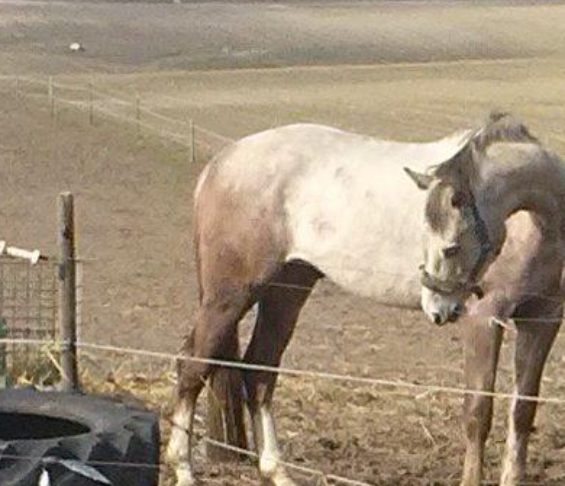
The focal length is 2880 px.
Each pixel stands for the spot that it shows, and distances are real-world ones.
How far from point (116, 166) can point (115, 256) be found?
13206 millimetres

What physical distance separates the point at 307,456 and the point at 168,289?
9.26m

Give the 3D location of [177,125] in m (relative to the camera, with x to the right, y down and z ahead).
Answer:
(-1.89, -2.11, 51.82)

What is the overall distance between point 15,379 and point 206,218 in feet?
8.88

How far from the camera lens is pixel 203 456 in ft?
51.5

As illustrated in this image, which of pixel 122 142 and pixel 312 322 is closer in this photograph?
pixel 312 322

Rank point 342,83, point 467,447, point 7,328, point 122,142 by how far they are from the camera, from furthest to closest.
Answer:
point 342,83
point 122,142
point 7,328
point 467,447

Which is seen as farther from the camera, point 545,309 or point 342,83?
point 342,83

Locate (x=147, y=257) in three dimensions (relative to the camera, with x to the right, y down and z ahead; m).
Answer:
(-1.34, 0.14, 28.51)

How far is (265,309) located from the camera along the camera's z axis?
15649 millimetres

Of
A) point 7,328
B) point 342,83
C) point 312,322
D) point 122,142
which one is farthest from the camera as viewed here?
point 342,83

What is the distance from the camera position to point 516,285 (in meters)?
13.6

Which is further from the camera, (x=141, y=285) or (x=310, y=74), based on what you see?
(x=310, y=74)

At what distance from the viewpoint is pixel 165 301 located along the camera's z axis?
941 inches

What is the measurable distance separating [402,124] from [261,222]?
38.3 meters

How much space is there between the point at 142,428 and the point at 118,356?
8412mm

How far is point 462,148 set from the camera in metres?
13.2

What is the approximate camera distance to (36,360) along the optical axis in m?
18.0

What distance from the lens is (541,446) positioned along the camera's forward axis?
16.3 meters

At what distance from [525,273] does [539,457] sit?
2.48 m

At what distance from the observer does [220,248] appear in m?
15.1

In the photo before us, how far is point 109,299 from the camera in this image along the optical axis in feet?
78.2

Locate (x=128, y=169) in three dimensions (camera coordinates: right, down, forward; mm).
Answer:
(-2202, -1054, 41130)
